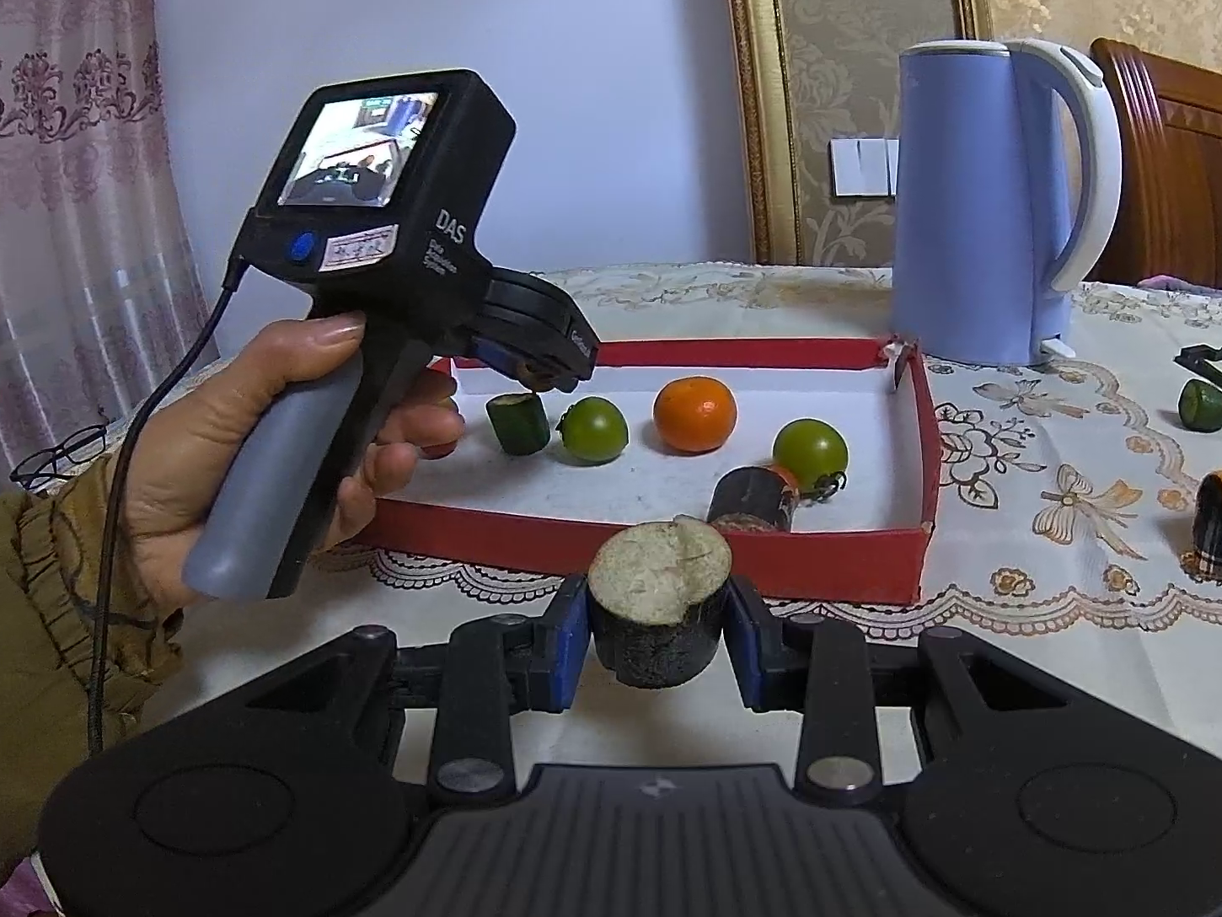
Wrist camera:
Query: For a narrow frame that holds only half the photo, right or left, which half should go in so the part of the red tray near 866,563 is excluded?
Result: left
Query: If this shot were displayed unmirrored, unlike a selfie preview, is the green tomato near 595,434 on the right or left of the blue kettle near 988,263?
Result: left
Query: The blue kettle near 988,263 sits toward which compass direction, east or west, if this photo was taken with the camera level and looking north?
Result: east
Query: Suppose a life-size photo of the blue kettle near 988,263 is scaled to the real-world size of the green tomato near 595,434. Does it get enlarged?
Result: no
Query: To describe the green tomato near 595,434 compared to the blue kettle near 988,263 in real life, which word is inaccurate, bigger or smaller?
Result: bigger
Query: For a grab at the centre of this view, which way would the grab be too far relative to the red tray near 866,563, right or left?
Result: left
